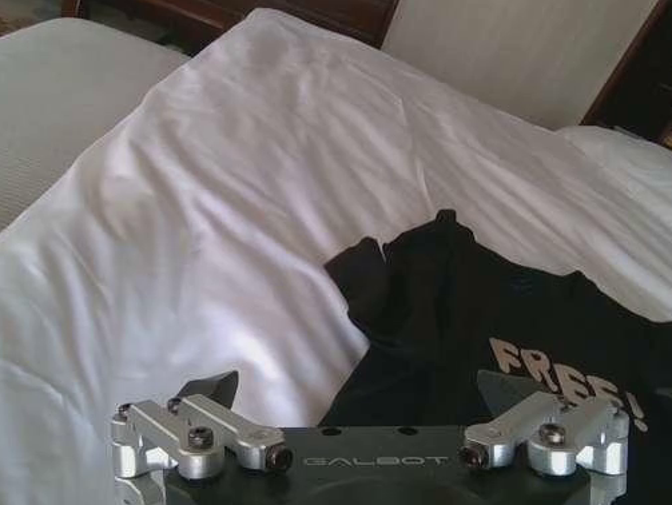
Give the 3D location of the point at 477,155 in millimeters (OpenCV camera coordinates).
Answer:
(278, -190, 1042)

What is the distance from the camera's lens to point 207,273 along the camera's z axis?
1.470ft

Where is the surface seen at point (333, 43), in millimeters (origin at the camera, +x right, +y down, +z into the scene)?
(-8, -564, 1429)

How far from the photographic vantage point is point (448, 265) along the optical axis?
58.0cm

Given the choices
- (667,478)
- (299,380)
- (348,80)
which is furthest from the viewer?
(348,80)

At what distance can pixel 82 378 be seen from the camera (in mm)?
320

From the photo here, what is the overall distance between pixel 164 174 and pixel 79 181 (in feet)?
0.280

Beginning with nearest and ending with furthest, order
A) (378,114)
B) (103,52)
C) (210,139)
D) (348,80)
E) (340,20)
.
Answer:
(210,139) < (378,114) < (348,80) < (103,52) < (340,20)

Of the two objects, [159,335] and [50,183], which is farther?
[50,183]

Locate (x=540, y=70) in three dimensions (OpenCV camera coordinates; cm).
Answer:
(134.4, -120.1, 349.1)

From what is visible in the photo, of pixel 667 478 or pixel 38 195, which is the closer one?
pixel 667 478

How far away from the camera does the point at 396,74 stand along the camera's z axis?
139.6 cm

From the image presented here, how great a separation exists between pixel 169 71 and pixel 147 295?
108.9 centimetres

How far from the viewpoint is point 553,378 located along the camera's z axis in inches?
19.86

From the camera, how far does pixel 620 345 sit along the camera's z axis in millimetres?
628

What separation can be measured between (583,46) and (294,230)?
354.4 cm

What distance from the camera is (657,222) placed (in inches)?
46.12

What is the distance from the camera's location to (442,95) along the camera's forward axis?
139.0cm

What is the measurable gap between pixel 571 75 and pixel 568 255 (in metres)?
3.204

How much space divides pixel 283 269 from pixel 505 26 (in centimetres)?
341.1

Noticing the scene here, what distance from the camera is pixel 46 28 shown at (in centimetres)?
128.5

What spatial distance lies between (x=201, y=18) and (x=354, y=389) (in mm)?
1379

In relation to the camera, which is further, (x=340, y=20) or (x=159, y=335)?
(x=340, y=20)
